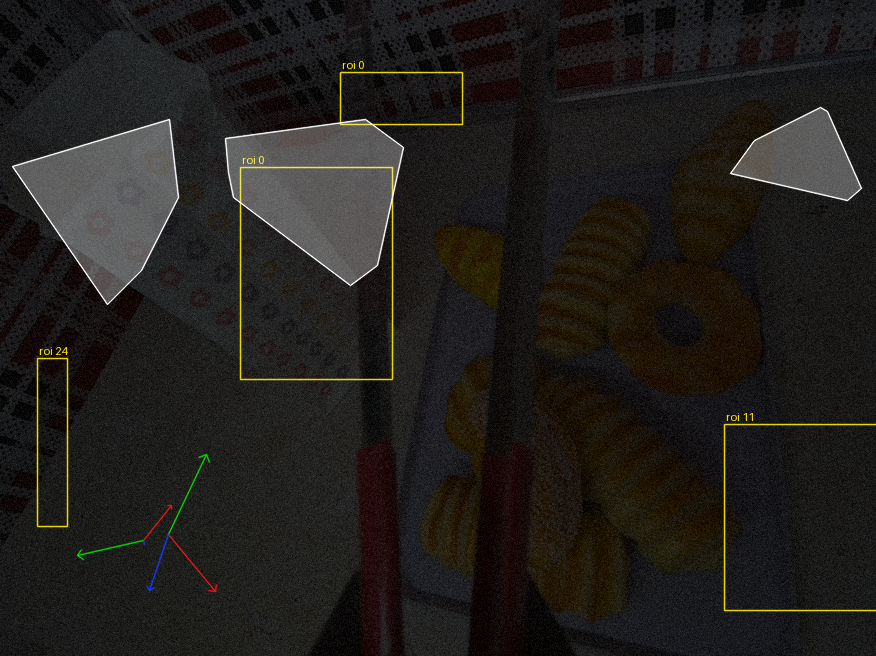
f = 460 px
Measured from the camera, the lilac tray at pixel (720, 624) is 278 mm away.
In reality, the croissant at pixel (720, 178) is 68 mm wide.
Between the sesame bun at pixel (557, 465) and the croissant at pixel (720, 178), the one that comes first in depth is the sesame bun.
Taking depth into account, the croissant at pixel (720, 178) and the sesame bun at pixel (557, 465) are 247 mm apart.
